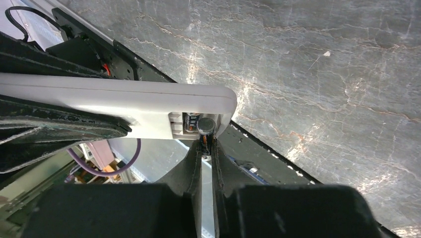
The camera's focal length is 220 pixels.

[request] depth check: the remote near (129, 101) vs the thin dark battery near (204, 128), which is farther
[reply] The thin dark battery.
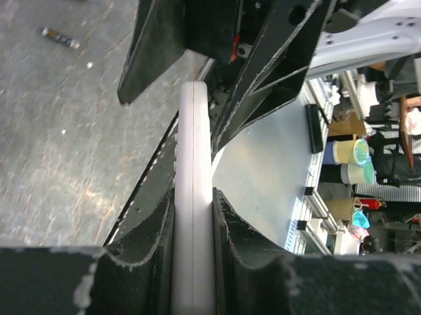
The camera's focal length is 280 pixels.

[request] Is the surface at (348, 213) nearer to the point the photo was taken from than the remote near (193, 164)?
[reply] No.
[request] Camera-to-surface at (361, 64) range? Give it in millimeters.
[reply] 473 mm.
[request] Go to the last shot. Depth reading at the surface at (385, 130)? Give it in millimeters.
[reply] 3727 mm.
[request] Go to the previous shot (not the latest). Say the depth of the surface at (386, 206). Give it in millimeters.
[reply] 198 mm.
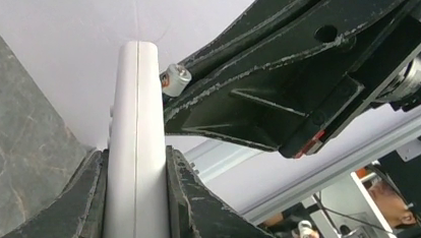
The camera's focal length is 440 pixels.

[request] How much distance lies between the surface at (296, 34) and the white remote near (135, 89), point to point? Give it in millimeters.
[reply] 79 mm.
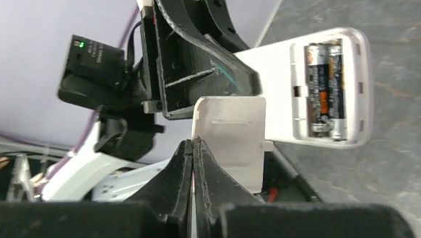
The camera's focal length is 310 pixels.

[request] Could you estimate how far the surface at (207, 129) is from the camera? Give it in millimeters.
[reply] 148 mm.
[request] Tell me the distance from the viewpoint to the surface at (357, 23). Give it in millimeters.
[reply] 478 mm.
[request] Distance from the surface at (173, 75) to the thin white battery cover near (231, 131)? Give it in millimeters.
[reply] 102 mm.
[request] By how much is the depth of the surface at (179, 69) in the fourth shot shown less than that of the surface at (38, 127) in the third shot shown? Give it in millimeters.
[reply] 476 mm.
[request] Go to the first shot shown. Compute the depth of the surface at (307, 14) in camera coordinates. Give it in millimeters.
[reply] 145 mm.
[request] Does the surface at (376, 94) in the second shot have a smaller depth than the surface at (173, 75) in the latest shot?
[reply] No.
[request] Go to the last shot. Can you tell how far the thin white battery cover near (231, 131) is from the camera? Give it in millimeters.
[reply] 149 mm.
